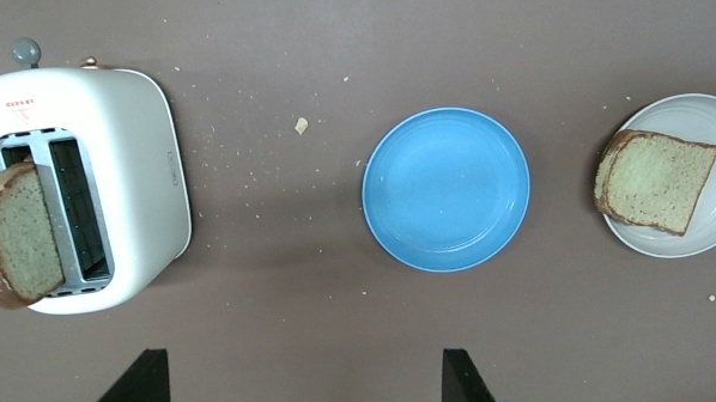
Input: Seen from the camera, would moving rightward make the gripper's sideways miss of the toaster worse?
Output: Yes
Input: Imagine arms parked at each side of the frame. Which arm, right or left, would need to stretch more to reach the toaster?
Output: Right
